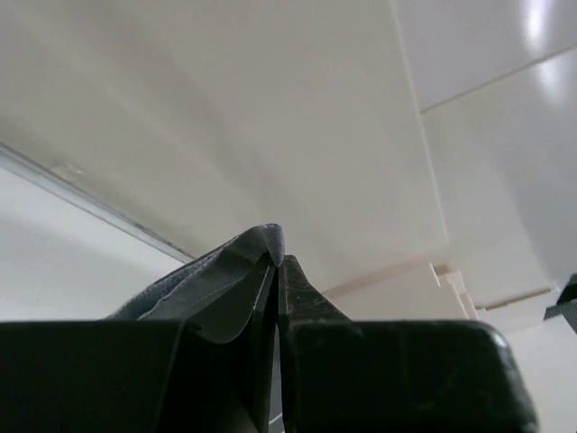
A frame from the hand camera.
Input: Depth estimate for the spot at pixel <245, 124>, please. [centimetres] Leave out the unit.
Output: 55
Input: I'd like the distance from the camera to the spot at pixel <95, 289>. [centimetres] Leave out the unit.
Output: 55
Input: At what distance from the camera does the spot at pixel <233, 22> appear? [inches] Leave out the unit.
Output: 17
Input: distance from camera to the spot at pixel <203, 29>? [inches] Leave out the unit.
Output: 17
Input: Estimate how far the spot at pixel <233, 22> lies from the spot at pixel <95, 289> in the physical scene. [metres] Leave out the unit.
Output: 0.44
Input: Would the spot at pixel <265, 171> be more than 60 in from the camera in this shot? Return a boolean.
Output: False
